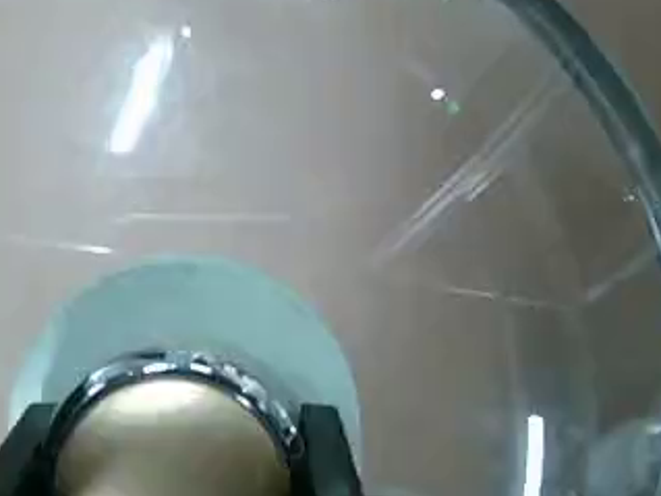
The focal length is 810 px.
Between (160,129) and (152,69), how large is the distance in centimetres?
3.0

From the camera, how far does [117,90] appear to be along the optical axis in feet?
0.817

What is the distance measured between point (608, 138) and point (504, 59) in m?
0.038

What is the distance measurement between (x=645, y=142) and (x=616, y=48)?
0.240m

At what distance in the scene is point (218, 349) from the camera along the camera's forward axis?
14.8cm

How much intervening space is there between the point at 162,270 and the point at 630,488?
135 millimetres

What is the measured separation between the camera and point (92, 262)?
283 mm

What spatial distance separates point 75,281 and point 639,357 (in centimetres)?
18.2

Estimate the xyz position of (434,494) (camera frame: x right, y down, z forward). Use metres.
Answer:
(0.042, 0.102, 0.352)

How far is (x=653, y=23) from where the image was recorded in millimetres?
409

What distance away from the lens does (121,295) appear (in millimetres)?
153

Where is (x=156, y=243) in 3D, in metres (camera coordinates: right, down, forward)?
(-0.066, -0.002, 0.299)

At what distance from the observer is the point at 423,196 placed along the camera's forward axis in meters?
0.335

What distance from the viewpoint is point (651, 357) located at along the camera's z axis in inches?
8.64

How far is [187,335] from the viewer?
149 mm

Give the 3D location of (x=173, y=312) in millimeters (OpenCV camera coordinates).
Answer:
(-30, 12, 151)

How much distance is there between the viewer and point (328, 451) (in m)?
0.130
